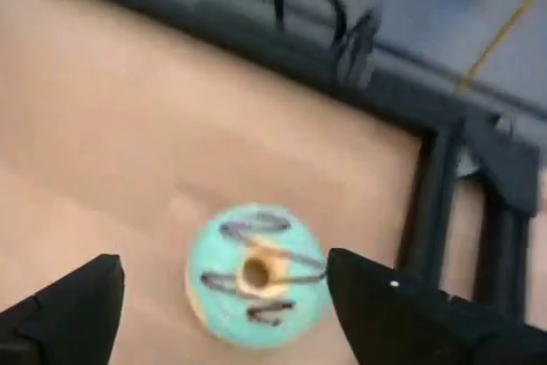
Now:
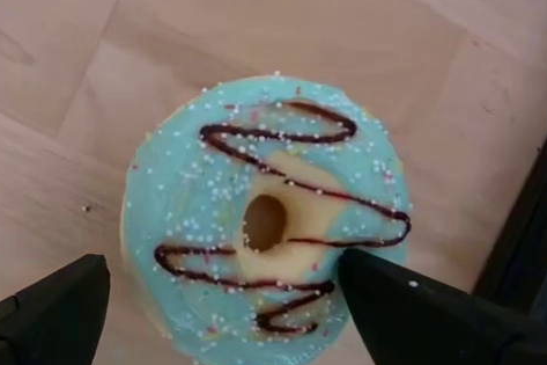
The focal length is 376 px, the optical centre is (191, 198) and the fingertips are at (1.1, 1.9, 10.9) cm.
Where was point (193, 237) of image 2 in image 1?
[216, 271]
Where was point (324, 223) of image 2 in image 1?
[283, 270]
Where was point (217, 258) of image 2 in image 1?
[227, 280]
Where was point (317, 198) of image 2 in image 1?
[277, 257]
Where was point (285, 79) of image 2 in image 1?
[257, 205]
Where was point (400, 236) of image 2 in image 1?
[323, 274]
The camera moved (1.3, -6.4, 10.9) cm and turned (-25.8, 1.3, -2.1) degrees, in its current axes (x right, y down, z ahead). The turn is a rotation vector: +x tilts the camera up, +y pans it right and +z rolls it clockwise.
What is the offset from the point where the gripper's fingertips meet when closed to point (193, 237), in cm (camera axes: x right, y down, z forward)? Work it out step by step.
In image 1: (216, 271)
Lens distortion: small
With the camera's turn undone = (216, 271) rotated by (25.8, -1.3, 2.1) degrees = (208, 99)
Shift in y = 99 − 237 = -138 px
Pixels from centre = 99 − 198 = -99 px
Depth = (focal length × move down − pixels from centre × move ahead) / shift = (376 × (-6.4) − (-99) × 10.9) / (-138) = (-2406.4 − (-1079.1)) / (-138) = -1327.3 / (-138) = 9.6 cm
Right of the camera = (x − centre x) × depth / focal length = (193 − 191) × 9.6 / 376 = 0.1 cm
Down from the camera = (y − centre y) × depth / focal length = (237 − 198) × 9.6 / 376 = 1.0 cm
Offset = (right, down, depth) − fingertips = (0.1, 1.0, 9.6) − (1.1, 1.9, 10.9) = (-1.0, -0.9, -1.3) cm
Would the fingertips close on that exact spot? maybe
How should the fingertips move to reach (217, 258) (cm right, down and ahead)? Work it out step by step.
In image 1: (227, 280)
Lens distortion: small
With the camera's turn undone = (227, 280) rotated by (25.8, -1.3, 2.1) degrees = (219, 109)
Shift in y = 109 − 258 = -149 px
Pixels from centre = 109 − 198 = -89 px
Depth = (focal length × move down − pixels from centre × move ahead) / shift = (376 × (-6.4) − (-89) × 10.9) / (-149) = (-2406.4 − (-970.1)) / (-149) = -1436.3 / (-149) = 9.6 cm
Right of the camera = (x − centre x) × depth / focal length = (217 − 191) × 9.6 / 376 = 0.7 cm
Down from the camera = (y − centre y) × depth / focal length = (258 − 198) × 9.6 / 376 = 1.5 cm
Offset = (right, down, depth) − fingertips = (0.7, 1.5, 9.6) − (1.1, 1.9, 10.9) = (-0.4, -0.4, -1.3) cm
Would the fingertips close on that exact spot? yes
